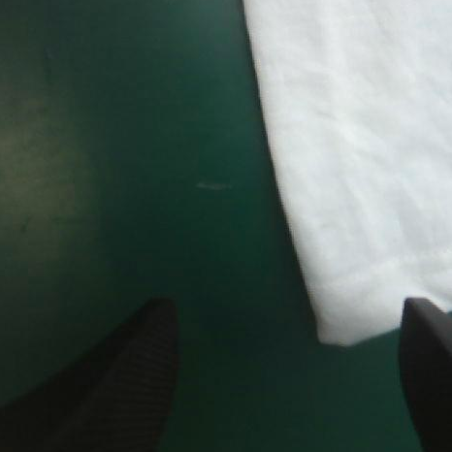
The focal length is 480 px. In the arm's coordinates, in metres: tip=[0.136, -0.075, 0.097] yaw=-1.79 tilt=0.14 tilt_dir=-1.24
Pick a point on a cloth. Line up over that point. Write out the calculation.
Cloth: pixel (435, 122)
Spot straight below the gripper: (284, 289)
Gap right in the picture ≈ 0.044 m
Gap up in the picture ≈ 0.048 m
Picture right, in the arm's axes = (cos(yaw), sin(yaw)) = (cos(-1.79), sin(-1.79)) = (-0.217, -0.976)
Picture up, in the arm's axes = (-sin(yaw), cos(yaw)) = (0.976, -0.217)
Move = gap right × picture right + gap up × picture up = 0.044 × (-0.217, -0.976) + 0.048 × (0.976, -0.217) = (0.037, -0.053) m
Goal = tip + move = (0.136, -0.075) + (0.037, -0.053) = (0.173, -0.128) m
Distance to move = √(0.037² + (-0.053)²) = 0.065 m
Lined up before moving (within 0.02 m)? 0.065 ≥ 0.02, so no
